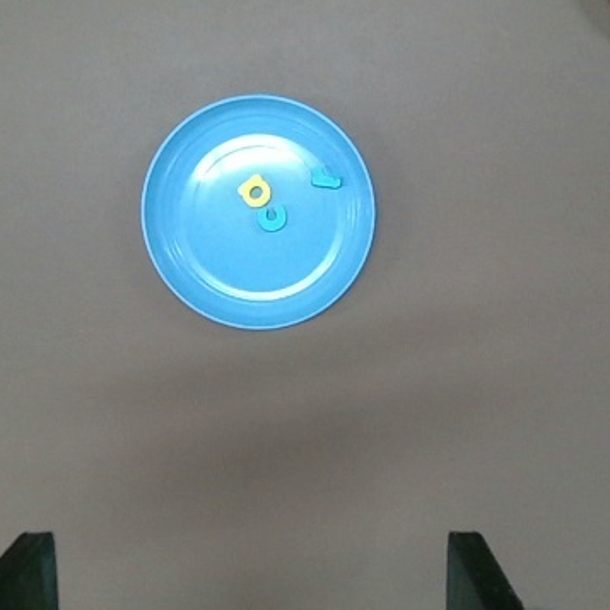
(1) Forward gap along the approach axis between gripper tips and the blue plate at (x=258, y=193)?
Solution: Projected onto the approach axis, the distance from the fingertips to the blue plate comes to 42 cm.
